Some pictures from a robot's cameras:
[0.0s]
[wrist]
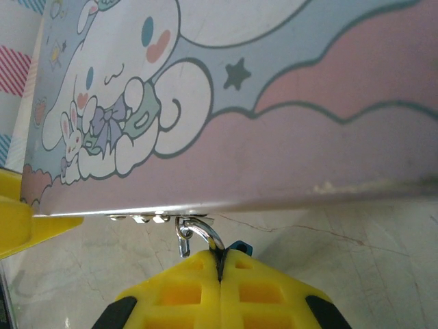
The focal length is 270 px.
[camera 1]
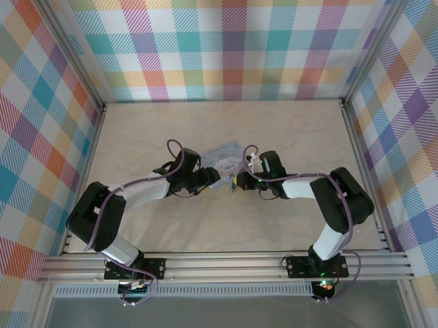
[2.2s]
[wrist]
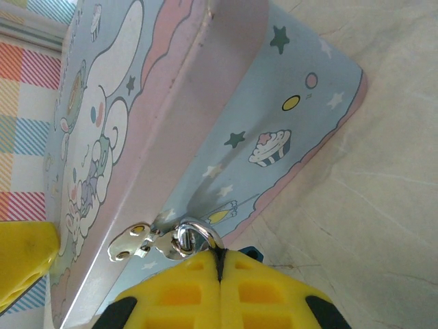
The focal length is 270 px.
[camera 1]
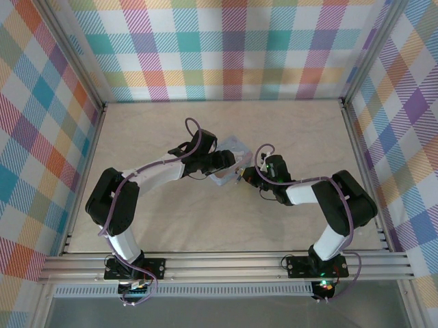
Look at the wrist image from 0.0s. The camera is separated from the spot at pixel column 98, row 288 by 9 inches.
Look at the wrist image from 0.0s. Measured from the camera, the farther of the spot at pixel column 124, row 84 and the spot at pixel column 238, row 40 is the spot at pixel column 124, row 84.
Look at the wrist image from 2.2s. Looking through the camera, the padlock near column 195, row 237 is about 4 inches away.
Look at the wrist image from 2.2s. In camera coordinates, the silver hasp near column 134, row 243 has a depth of 4 inches.
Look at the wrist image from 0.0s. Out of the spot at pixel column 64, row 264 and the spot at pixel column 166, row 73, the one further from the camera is the spot at pixel column 64, row 264.
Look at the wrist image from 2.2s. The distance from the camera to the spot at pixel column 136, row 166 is 3 inches.
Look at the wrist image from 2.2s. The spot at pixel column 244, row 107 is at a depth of 3 inches.
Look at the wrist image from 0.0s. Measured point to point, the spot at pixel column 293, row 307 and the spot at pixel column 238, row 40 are 2 inches apart.
